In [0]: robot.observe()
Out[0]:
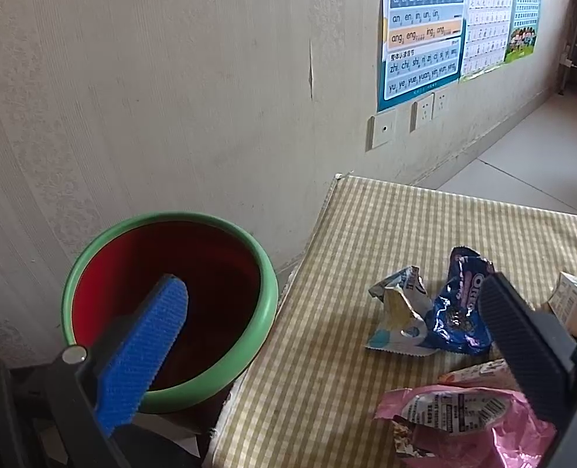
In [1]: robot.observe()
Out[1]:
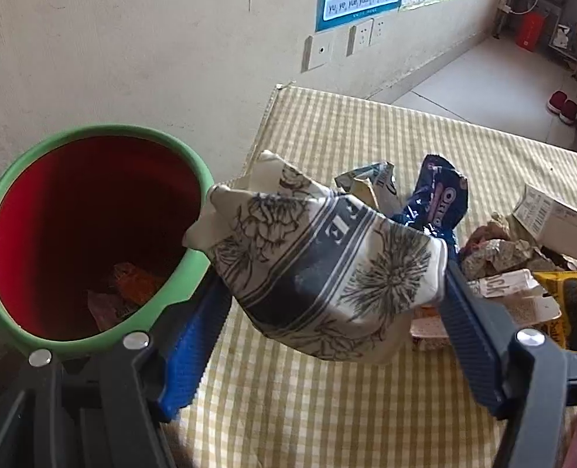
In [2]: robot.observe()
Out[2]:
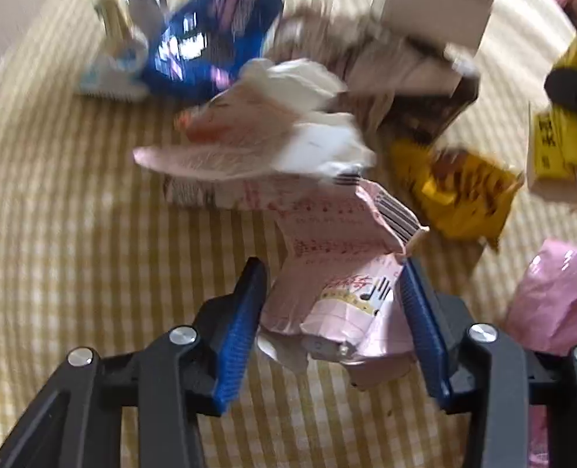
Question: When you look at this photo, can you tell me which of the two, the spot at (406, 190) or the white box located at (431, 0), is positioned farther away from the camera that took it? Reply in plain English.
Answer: I think the spot at (406, 190).

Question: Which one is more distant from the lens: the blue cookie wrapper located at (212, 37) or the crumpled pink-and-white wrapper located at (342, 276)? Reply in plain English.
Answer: Looks like the blue cookie wrapper.

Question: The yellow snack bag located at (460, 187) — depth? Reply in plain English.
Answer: 15.6 cm or so.

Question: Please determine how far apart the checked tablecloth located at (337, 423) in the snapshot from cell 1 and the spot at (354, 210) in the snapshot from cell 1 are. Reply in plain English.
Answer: About 17.8 cm apart.

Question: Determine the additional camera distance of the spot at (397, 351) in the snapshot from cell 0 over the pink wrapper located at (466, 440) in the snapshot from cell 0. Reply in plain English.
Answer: It's 10.1 cm farther away.

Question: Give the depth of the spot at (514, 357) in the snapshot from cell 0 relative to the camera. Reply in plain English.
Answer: Looks like 7.8 cm.

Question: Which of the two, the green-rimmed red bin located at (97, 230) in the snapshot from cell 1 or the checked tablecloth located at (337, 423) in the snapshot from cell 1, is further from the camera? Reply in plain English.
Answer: The green-rimmed red bin, it's more distant.

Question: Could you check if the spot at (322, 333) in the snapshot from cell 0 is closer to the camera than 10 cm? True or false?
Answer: false

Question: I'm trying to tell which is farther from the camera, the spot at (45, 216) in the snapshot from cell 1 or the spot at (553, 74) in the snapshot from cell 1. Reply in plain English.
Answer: The spot at (553, 74) in the snapshot from cell 1 is more distant.

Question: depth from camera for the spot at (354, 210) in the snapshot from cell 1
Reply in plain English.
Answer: 10.3 cm or so.

